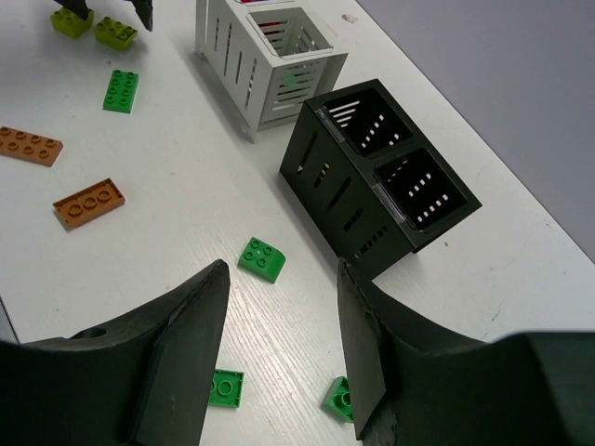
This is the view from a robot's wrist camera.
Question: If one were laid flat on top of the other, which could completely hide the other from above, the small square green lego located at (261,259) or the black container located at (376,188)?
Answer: the black container

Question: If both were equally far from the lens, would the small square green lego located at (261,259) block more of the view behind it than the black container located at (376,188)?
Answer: no

